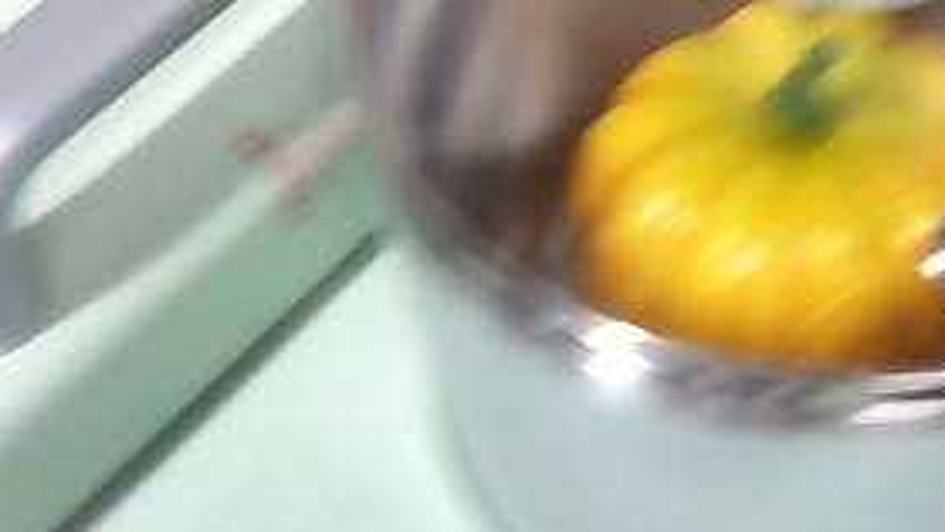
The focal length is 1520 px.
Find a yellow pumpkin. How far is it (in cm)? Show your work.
Location: (777, 191)
Opposite edges: (600, 112), (932, 231)
Size in pixels = √((932 − 600)² + (231 − 112)²) = 353 px
True size ≈ 6.5 cm
Distance from the camera = focal length × true size / size in pixels = 1520 × 6.5 / 353 = 28.0 cm
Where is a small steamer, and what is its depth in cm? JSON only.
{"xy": [862, 455], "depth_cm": 21.2}
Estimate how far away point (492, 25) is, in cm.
27.8
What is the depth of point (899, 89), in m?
0.274
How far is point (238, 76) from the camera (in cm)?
30.4
